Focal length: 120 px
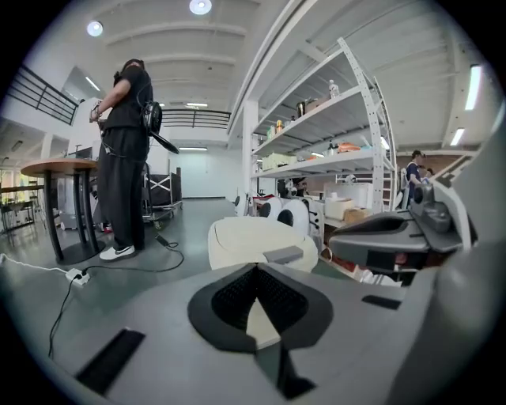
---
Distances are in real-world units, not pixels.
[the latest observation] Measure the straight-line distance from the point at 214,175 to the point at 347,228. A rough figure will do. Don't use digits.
two hundred three inches

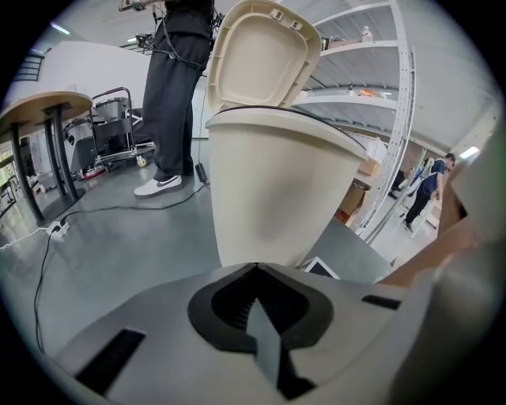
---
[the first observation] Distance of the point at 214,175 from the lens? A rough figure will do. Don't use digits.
one hundred eighty-nine inches

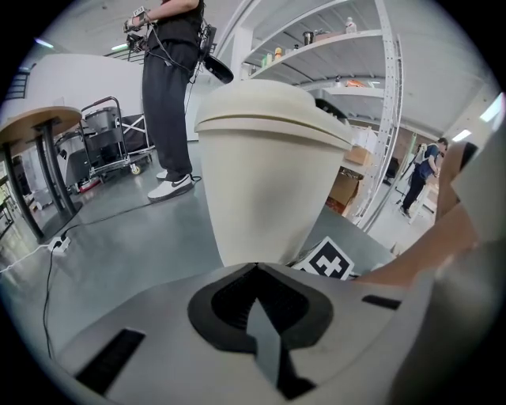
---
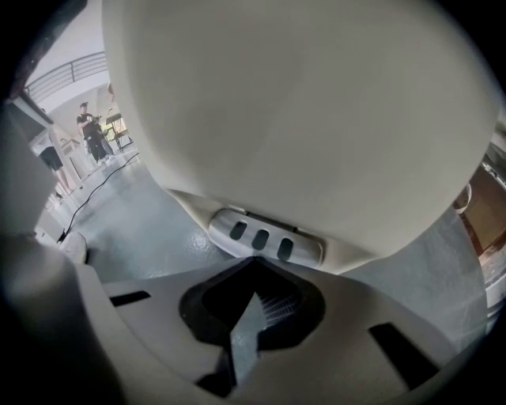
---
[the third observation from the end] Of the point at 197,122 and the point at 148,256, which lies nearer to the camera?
the point at 148,256

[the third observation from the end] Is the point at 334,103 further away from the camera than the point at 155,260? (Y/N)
Y

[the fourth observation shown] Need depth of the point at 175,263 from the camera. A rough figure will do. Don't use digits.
five inches

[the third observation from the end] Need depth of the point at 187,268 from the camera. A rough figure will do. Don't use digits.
twelve inches

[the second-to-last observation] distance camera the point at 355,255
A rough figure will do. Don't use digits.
fifteen inches

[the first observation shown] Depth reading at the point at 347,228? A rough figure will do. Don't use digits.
five inches

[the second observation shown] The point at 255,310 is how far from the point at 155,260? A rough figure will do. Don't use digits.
thirteen inches

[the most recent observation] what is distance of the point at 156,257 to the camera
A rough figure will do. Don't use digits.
five inches

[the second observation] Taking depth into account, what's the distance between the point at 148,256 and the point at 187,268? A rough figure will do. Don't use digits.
six inches

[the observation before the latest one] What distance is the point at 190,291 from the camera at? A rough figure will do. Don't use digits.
two inches

